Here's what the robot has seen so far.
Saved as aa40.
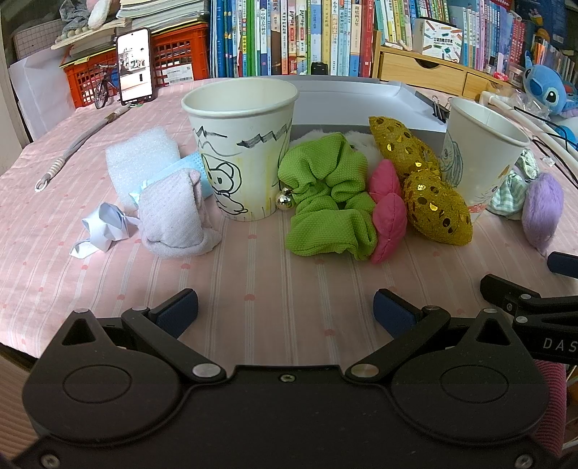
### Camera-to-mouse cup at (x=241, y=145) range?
14.8 centimeters.

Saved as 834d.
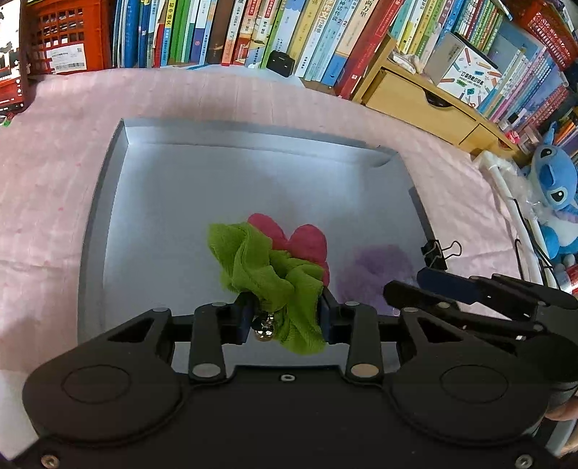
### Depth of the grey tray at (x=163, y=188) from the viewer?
21.0 centimeters.

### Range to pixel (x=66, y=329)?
13.5 centimeters.

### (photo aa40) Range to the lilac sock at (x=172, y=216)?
15.1 centimeters.

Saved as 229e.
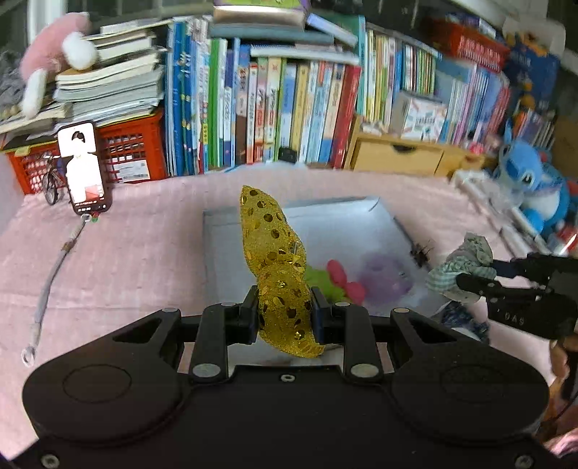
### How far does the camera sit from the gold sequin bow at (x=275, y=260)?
14.5 centimeters.

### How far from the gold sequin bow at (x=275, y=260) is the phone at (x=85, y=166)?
40.6 centimeters.

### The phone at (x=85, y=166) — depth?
34.9 centimeters.

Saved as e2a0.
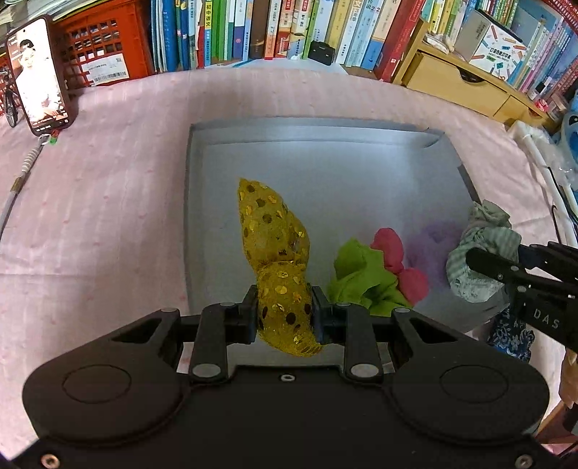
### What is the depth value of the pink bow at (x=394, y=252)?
19.2 centimeters.

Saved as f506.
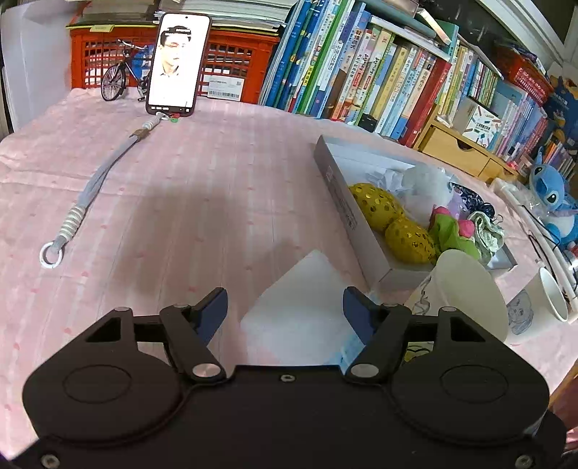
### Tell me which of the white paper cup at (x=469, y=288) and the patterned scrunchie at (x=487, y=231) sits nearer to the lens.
The white paper cup.

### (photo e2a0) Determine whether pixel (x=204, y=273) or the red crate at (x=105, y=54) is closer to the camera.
Pixel (x=204, y=273).

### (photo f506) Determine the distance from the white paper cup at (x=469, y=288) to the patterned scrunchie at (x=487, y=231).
21.9 centimeters.

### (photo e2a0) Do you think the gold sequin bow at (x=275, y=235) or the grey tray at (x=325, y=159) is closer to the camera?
The gold sequin bow.

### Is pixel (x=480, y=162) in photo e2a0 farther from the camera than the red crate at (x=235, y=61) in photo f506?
No.

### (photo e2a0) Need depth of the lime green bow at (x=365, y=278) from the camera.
16.4 centimeters.

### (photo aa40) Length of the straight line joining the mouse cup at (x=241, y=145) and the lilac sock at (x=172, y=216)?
5.9 centimeters.

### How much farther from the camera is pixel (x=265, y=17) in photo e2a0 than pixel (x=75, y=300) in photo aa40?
14.5 centimeters.

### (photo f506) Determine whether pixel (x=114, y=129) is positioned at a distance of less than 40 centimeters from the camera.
Yes.

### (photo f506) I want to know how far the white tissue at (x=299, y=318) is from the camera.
19.7 centimeters.

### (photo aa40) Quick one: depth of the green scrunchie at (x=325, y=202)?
16.4 centimeters.

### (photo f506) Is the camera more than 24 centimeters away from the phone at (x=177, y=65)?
Yes.

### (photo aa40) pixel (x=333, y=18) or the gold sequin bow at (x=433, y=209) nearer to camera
The gold sequin bow at (x=433, y=209).

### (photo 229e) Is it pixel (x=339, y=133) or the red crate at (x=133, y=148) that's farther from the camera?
Pixel (x=339, y=133).

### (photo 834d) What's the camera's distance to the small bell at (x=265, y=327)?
13.0 centimeters.

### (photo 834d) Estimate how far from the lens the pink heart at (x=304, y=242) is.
16.3 centimeters.

